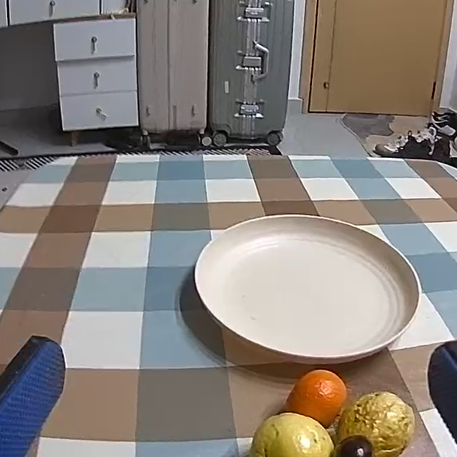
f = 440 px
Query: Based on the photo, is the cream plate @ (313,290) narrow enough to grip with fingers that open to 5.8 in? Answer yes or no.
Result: No
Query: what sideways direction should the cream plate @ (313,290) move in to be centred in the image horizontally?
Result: left
